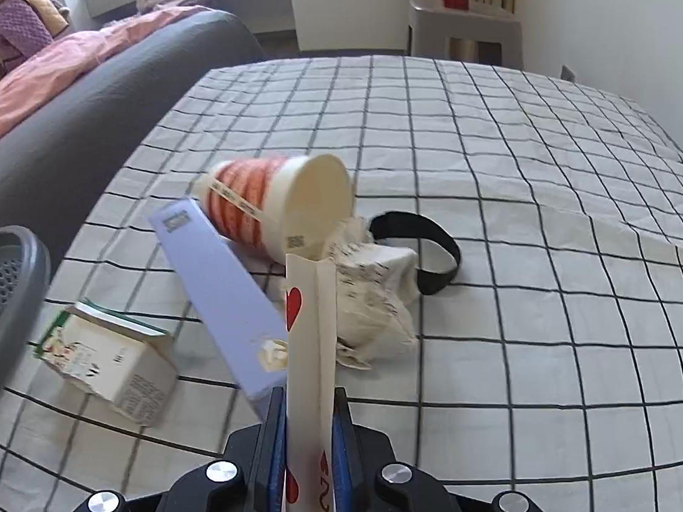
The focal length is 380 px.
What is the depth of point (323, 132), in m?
0.345
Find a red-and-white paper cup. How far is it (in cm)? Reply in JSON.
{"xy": [282, 203], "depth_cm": 18.7}
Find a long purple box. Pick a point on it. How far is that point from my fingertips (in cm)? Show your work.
Where the fingertips would meet: at (311, 408), depth ≈ 12.9 cm
Long purple box: at (220, 296), depth ≈ 17.7 cm
Ahead = object depth − fingertip depth = 17.7 − 12.9 = 4.8 cm
Right of the fingertips ≈ -4.2 cm
Down from the fingertips ≈ -4.0 cm
Straight-line distance = √(ahead² + right² + down²) = √(4.8² + (-4.2)² + (-4.0)²) = 7.5 cm
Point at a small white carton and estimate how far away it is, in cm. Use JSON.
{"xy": [108, 353], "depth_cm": 18.3}
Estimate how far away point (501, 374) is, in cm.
17.8
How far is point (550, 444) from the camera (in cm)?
15.0
